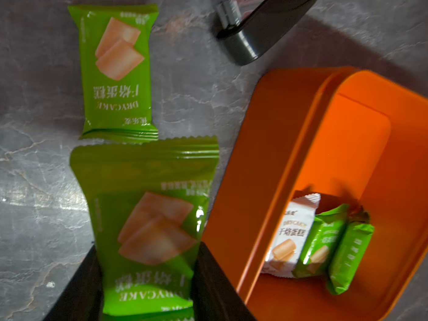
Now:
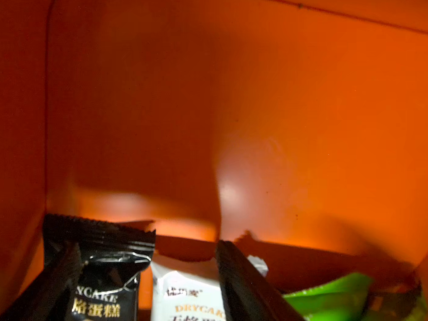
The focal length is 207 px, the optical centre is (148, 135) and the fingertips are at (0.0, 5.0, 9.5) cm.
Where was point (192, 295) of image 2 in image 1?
[291, 214]
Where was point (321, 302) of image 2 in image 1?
[333, 217]
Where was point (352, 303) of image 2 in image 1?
[343, 218]
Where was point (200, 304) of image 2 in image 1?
[293, 219]
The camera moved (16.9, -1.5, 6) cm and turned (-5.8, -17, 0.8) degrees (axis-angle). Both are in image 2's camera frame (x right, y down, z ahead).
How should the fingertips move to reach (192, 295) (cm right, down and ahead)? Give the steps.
Same point in image 1: (291, 214)
Lens distortion: small
With the camera's turn undone = (291, 214) rotated by (5.8, 17, -0.8) degrees = (401, 208)
Parallax in x = 401 − 192 = 209 px
Pixels from centre = 401 − 148 = 253 px
Depth = (focal length × move right − pixels from centre × move ahead) / parallax = (207 × 16.9 − 253 × 6) / 209 = (3498.3 − 1518) / 209 = 1980.3 / 209 = 9.5 cm
Right of the camera ≈ 2.0 cm
Down from the camera ≈ 6.9 cm
From the fingertips = (right, down, depth) − fingertips = (2.0, 6.9, 9.5) − (0.0, 5.0, 9.5) = (2.0, 1.9, 0.0) cm
Would closing now pinch that exact spot? maybe
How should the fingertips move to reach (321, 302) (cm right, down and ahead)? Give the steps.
Same point in image 1: (333, 217)
Lens distortion: small
With the camera's turn undone = (333, 217) rotated by (5.8, 17, -0.8) degrees = (477, 218)
Parallax in x = 477 − 321 = 156 px
Pixels from centre = 477 − 148 = 329 px
Depth = (focal length × move right − pixels from centre × move ahead) / parallax = (207 × 16.9 − 329 × 6) / 156 = (3498.3 − 1974) / 156 = 1524.3 / 156 = 9.8 cm
Right of the camera ≈ 8.2 cm
Down from the camera ≈ 7.4 cm
From the fingertips = (right, down, depth) − fingertips = (8.2, 7.4, 9.8) − (0.0, 5.0, 9.5) = (8.2, 2.4, 0.3) cm
Would closing now pinch that exact spot? no
